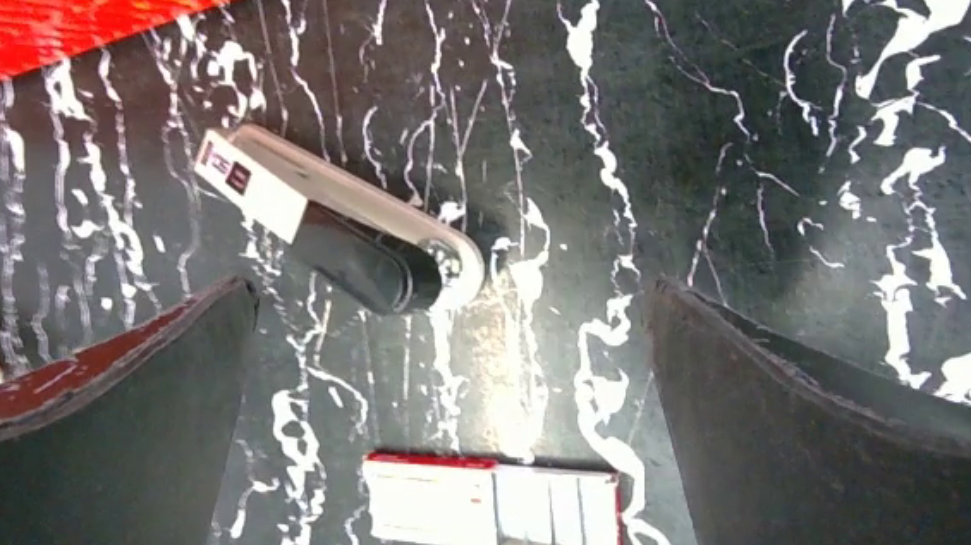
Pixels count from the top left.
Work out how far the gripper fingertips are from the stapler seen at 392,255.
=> 12.1 centimetres.
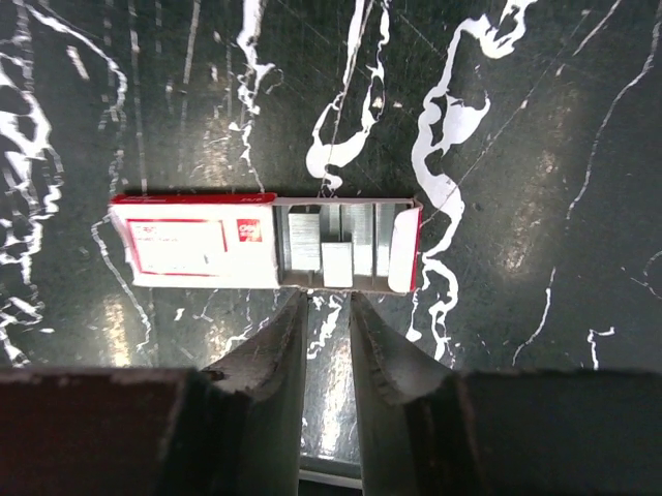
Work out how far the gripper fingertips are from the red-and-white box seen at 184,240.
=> 6.7 centimetres.
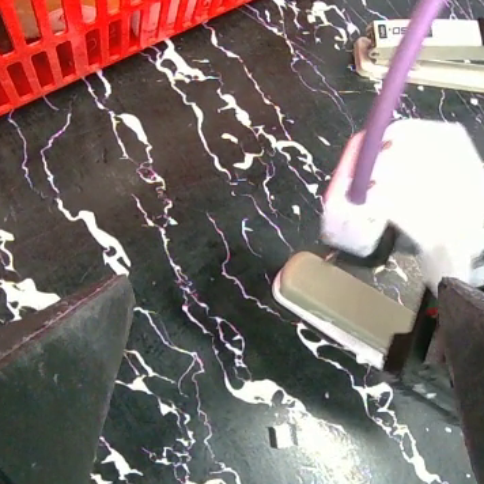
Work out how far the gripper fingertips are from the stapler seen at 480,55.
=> 33.0 centimetres.
